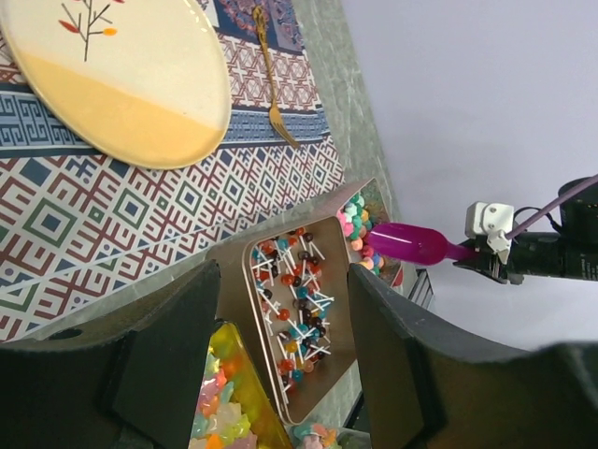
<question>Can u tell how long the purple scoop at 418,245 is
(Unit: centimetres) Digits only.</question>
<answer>15.5</answer>
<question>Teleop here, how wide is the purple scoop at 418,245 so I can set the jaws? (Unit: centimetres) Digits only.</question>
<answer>5.6</answer>
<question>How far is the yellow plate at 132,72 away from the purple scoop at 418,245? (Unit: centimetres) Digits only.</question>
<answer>44.0</answer>
